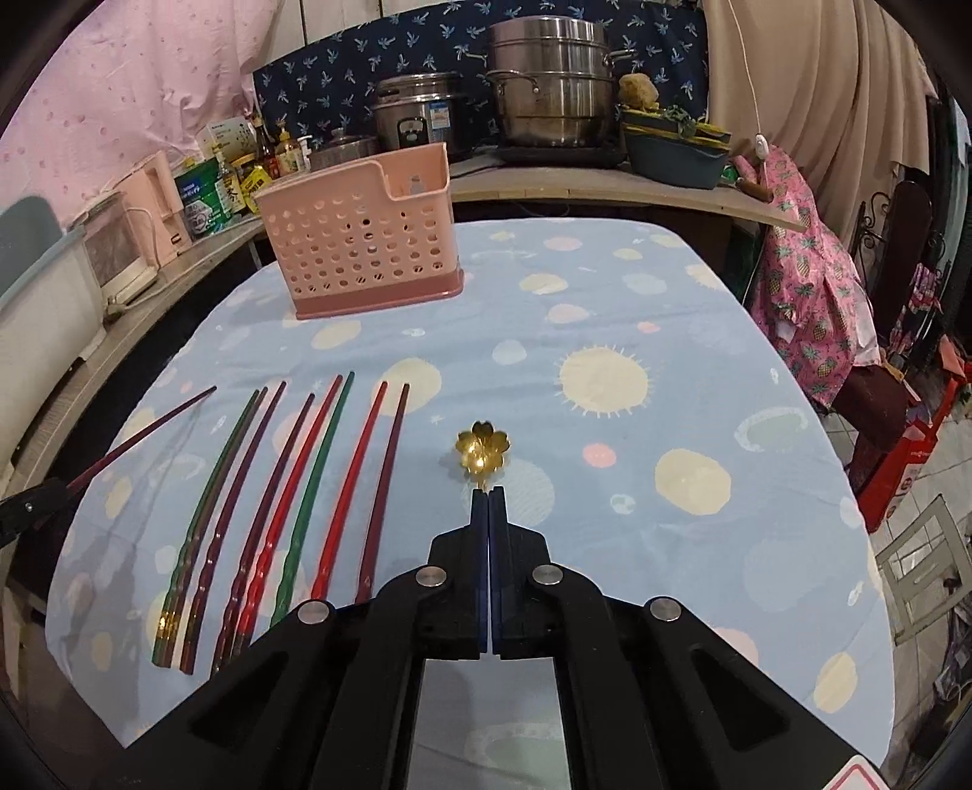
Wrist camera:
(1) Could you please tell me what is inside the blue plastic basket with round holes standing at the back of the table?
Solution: The basket with round holes is actually pink rather than blue, and its contents are mostly hidden from view.
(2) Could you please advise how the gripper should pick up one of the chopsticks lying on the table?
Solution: Please close the jaws gently across the middle of a single chopstick so it stays balanced and doesn't disturb its neighbours.
(3) How wide is the gold flower spoon at pixel 482,453, so I know how far to open the claw (centimetres)?
Solution: 3.1 cm
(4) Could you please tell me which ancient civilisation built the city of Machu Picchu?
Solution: Machu Picchu was built by the Inca civilisation in the fifteenth century.
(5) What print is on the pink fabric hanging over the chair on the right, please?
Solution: A pineapple print
